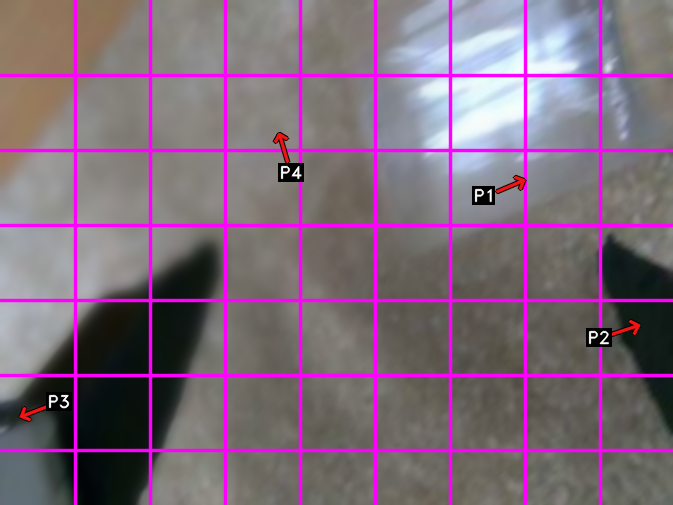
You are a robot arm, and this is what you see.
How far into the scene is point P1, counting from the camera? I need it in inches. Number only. 5.4
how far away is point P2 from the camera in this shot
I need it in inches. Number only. 3.9
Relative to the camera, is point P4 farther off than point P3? yep
